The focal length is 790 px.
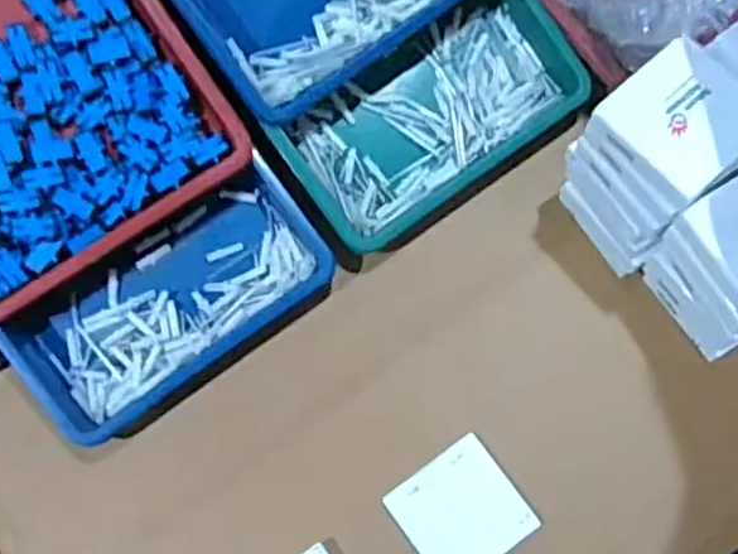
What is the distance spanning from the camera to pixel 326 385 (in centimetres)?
62.1

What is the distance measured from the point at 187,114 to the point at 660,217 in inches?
13.88

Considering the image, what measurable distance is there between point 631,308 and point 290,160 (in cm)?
29.3

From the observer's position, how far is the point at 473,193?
2.114 feet

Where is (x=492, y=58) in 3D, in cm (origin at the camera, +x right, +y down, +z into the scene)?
(10.3, -17.8, 65.6)

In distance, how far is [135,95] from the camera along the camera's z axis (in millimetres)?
604

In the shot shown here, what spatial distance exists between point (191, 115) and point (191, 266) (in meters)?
0.116

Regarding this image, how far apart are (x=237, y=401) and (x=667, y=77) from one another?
15.23 inches

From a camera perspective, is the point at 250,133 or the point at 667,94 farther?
the point at 250,133

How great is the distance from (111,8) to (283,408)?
0.322 meters

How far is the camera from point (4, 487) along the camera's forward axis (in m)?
0.617

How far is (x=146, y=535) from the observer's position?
598mm

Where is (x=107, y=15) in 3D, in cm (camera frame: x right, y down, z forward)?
(-18.9, -18.9, 60.4)

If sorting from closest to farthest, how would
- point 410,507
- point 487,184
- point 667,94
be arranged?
1. point 667,94
2. point 410,507
3. point 487,184

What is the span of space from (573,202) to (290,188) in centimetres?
22.2

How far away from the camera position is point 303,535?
59.5 centimetres

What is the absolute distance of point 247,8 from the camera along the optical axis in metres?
0.623

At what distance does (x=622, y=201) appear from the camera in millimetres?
547

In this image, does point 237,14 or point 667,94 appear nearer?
point 667,94

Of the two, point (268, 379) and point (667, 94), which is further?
point (268, 379)

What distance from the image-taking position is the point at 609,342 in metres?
0.611

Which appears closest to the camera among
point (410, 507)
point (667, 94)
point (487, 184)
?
point (667, 94)

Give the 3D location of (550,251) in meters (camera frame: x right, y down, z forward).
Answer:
(0.148, -0.020, 0.635)
